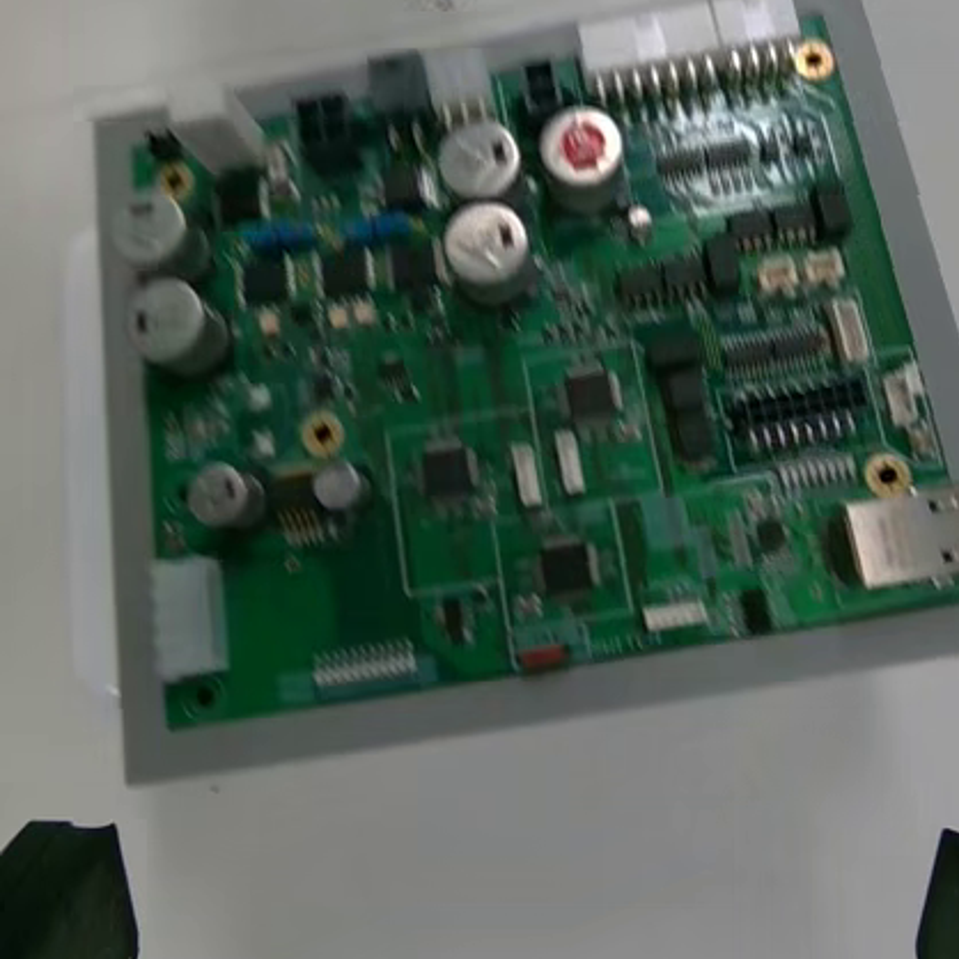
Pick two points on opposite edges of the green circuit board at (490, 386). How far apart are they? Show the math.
Actual size: about 17.0 cm
Edge pixels: (153, 440), (908, 321)
Size in the image = sqrt((908 - 153)^2 + (440 - 321)^2) = 764 px
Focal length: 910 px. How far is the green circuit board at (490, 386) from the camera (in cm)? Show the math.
Depth = focal length * actual size / size in the image = 910 * 17.0 / 764 = 20.2 cm
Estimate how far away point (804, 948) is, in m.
0.29
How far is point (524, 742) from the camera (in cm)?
31.7
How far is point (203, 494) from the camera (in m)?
0.19
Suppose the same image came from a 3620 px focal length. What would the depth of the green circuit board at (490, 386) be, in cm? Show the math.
Depth = focal length * actual size / size in the image = 3620 * 17.0 / 764 = 80.5 cm
